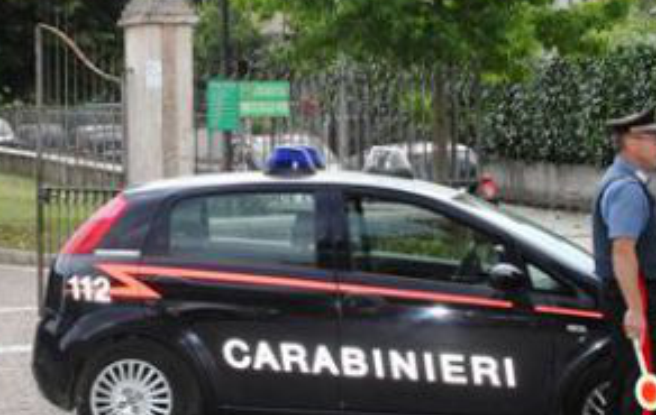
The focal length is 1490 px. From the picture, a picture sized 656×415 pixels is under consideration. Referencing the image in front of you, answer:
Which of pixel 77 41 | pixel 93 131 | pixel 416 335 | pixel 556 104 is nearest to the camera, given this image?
pixel 416 335

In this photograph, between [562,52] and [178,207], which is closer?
[178,207]

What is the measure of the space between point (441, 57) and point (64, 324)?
6796 millimetres

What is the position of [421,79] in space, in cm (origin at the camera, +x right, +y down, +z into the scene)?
(86, -119, 1383)

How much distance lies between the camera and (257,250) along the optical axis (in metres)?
7.83

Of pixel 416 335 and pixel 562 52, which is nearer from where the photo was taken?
pixel 416 335

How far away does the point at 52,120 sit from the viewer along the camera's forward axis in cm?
1412

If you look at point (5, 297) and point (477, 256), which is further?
point (5, 297)

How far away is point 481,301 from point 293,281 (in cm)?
96

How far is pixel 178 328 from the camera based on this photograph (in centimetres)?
768

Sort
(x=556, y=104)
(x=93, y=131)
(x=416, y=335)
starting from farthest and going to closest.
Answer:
(x=556, y=104) → (x=93, y=131) → (x=416, y=335)

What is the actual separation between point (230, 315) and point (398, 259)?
0.91 meters

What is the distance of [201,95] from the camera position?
1670 cm

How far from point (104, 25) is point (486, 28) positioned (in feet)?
28.0

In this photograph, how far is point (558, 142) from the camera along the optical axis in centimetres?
2660

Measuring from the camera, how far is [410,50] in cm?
1390

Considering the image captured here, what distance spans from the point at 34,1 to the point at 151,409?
516 inches

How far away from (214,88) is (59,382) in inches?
213

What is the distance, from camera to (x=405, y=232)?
305 inches

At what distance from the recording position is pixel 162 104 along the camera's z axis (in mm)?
11987

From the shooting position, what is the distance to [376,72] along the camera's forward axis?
13734 mm

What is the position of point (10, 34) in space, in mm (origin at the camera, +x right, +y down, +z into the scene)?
(-4371, -2374, 20221)

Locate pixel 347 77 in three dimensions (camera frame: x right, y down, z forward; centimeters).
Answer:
(17, -116, 1332)
